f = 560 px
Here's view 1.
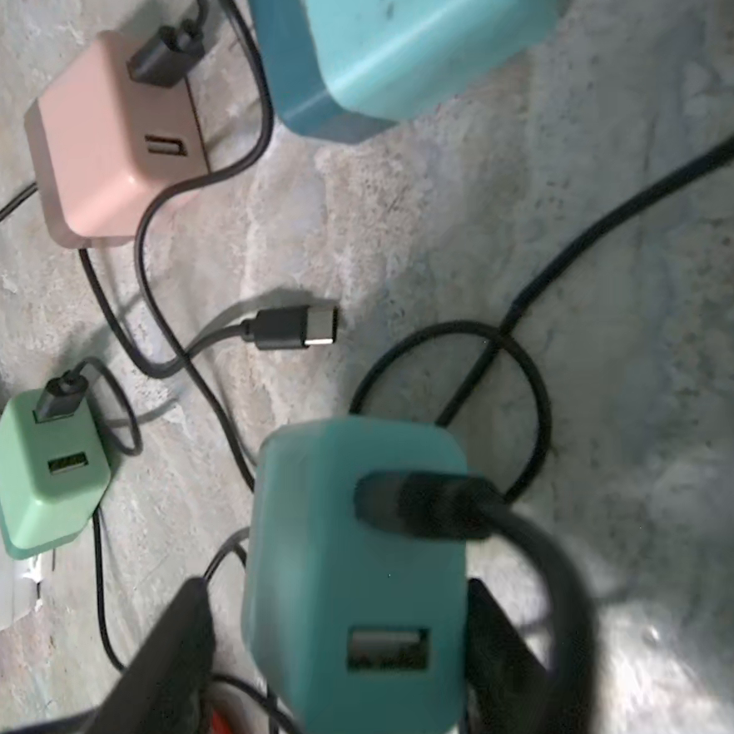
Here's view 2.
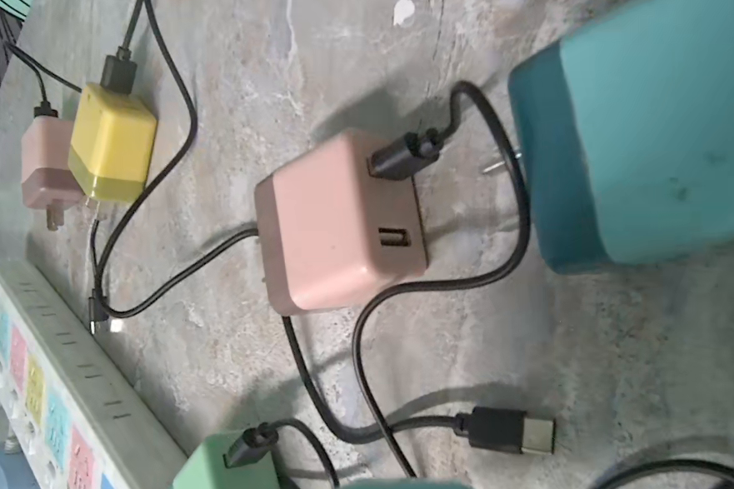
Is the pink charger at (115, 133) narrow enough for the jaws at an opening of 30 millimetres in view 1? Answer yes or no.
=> no
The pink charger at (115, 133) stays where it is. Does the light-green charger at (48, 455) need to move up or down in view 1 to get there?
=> up
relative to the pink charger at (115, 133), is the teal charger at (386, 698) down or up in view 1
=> down
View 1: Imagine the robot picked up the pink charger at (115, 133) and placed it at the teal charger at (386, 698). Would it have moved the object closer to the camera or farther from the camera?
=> closer
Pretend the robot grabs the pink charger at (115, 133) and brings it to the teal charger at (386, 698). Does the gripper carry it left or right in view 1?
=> right
